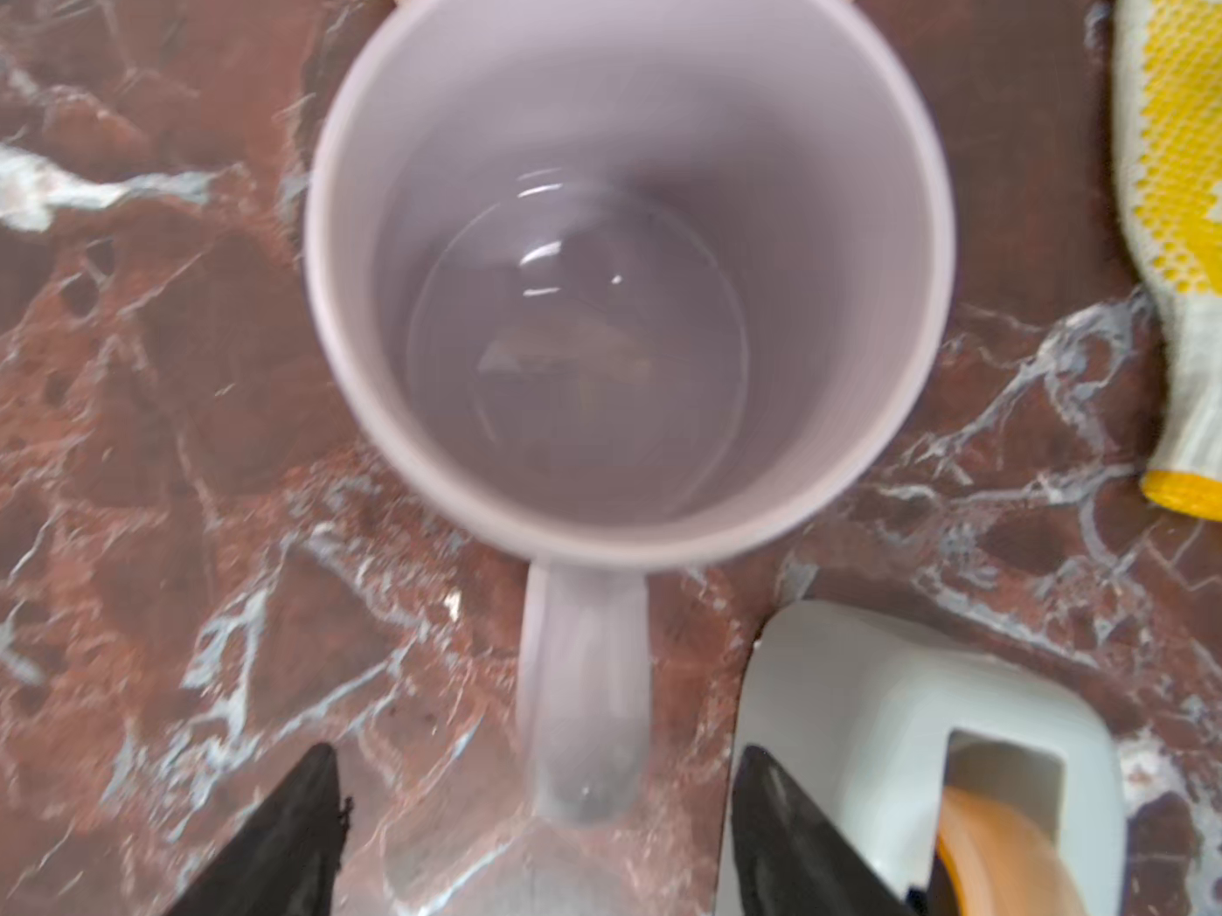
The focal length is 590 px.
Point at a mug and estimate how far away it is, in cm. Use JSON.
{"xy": [629, 203], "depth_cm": 17.1}
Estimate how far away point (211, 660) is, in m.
0.16
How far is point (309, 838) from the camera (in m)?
0.08
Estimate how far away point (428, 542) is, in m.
0.16
